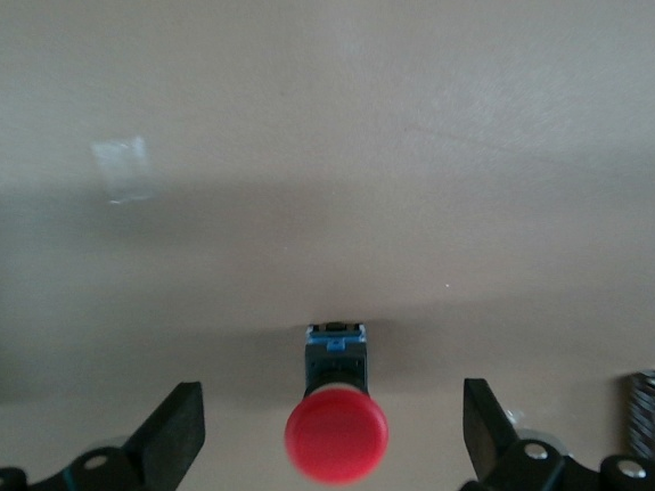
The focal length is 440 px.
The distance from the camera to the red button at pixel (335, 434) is 0.16 meters.
